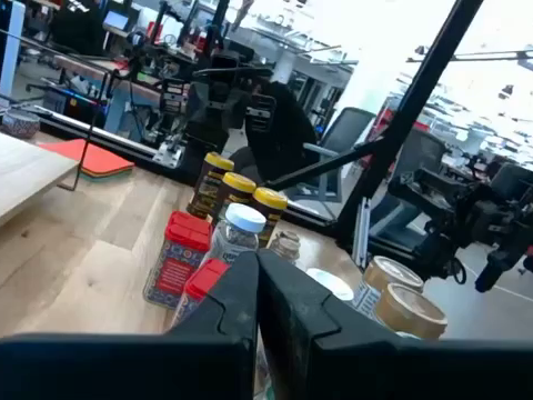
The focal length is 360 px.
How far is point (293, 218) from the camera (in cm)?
78.3
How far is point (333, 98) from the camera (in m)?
3.552
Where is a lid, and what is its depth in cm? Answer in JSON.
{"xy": [244, 217], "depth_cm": 38.4}
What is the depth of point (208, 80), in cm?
56.0
